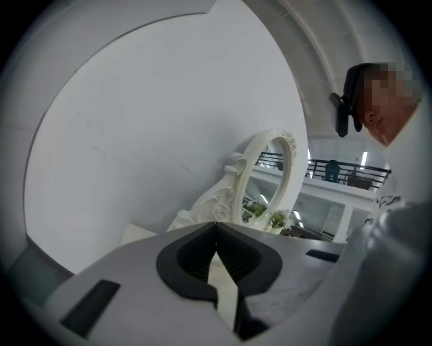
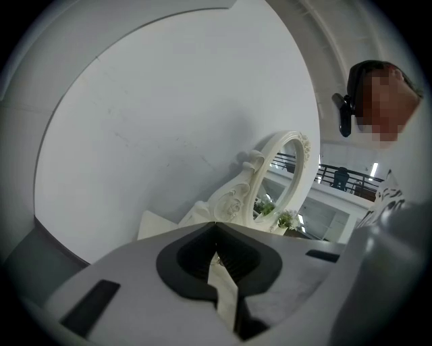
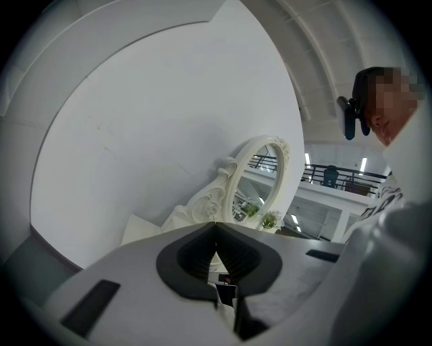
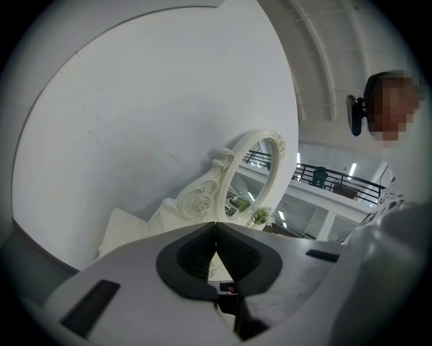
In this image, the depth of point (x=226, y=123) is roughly 17.8 inches.
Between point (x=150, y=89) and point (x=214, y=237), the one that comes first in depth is point (x=214, y=237).
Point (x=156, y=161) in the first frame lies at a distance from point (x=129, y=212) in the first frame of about 8.1 inches.
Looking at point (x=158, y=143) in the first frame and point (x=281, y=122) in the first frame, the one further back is point (x=281, y=122) in the first frame.
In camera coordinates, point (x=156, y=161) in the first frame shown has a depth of 12.3 inches.
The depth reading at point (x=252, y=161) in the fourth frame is 22.8 inches.
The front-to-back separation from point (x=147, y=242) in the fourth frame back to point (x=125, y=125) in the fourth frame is 7.3 inches.
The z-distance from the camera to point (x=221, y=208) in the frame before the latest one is 18.0 inches.
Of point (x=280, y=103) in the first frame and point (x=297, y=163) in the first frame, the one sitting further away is point (x=297, y=163) in the first frame.
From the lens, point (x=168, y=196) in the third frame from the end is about 13.8 inches away.
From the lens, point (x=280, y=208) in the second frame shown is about 25.3 inches away.
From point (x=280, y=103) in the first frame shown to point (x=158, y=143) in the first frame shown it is 33.5 inches.
